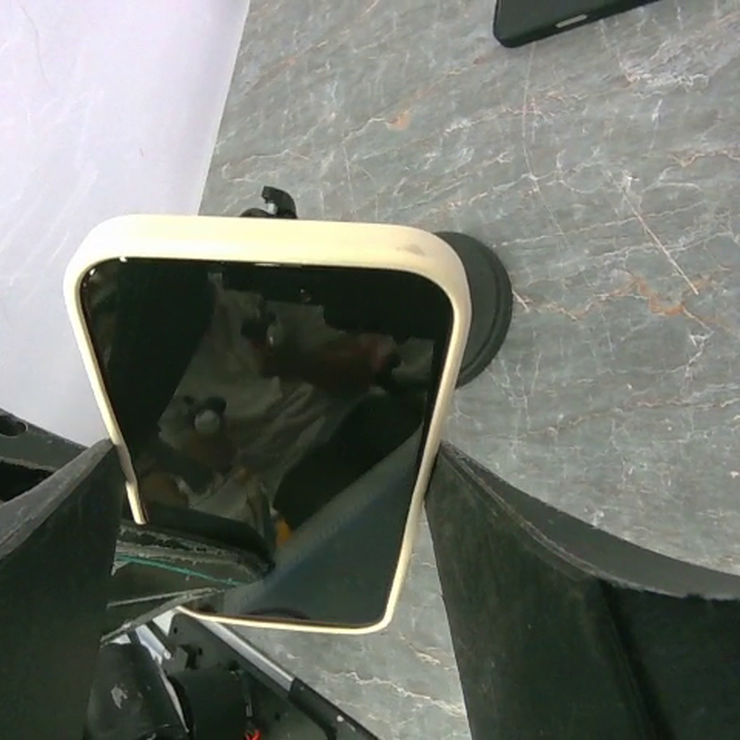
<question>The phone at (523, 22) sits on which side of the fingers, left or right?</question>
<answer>The phone at (523, 22)? right.</answer>
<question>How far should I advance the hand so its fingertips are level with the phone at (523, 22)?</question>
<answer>Still 35 cm.</answer>
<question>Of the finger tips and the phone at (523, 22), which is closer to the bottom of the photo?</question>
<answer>The finger tips are nearer the bottom of the photo than the phone at (523, 22).</answer>
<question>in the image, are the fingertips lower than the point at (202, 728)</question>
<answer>No.</answer>
